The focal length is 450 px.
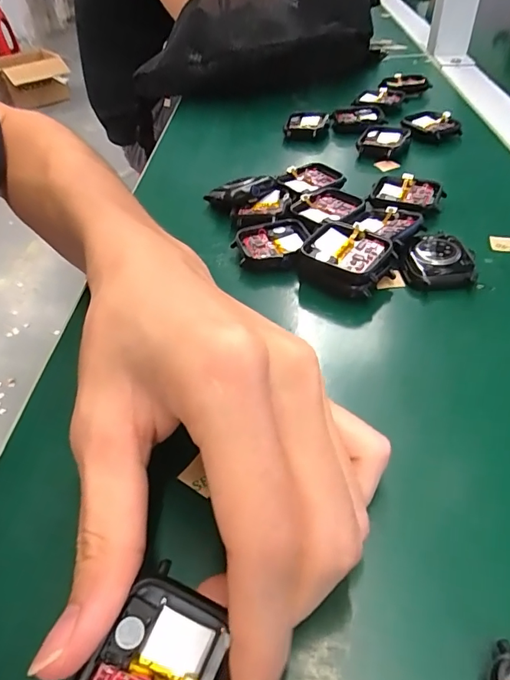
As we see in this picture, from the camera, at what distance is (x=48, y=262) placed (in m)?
1.63

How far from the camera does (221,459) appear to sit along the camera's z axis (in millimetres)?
111

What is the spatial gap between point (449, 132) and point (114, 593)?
406mm

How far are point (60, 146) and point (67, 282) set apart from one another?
1.42m

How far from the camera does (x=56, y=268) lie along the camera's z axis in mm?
1612

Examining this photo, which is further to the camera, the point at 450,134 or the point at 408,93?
the point at 408,93

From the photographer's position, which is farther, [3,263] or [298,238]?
[3,263]

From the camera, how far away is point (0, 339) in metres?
1.35

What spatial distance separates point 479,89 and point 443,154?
190 millimetres

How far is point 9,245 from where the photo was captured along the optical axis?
5.553 feet

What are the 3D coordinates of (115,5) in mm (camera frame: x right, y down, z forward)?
(-260, -621, 842)

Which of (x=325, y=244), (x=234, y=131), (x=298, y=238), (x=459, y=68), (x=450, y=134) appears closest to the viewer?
(x=325, y=244)

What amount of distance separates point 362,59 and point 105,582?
0.61m

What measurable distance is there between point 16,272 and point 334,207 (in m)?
1.62

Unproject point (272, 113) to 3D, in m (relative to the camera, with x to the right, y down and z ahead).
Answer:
(0.017, -0.223, 0.449)

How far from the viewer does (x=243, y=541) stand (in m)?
0.11

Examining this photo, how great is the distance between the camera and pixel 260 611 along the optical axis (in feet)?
0.36

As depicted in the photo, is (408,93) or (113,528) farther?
(408,93)

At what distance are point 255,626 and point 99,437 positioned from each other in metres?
0.07

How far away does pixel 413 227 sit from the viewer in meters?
0.26

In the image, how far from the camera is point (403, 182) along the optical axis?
317 mm

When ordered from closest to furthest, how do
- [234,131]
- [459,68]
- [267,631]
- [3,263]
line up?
[267,631] → [234,131] → [459,68] → [3,263]

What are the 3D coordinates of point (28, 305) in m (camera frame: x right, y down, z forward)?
(-0.735, -0.110, 1.458)
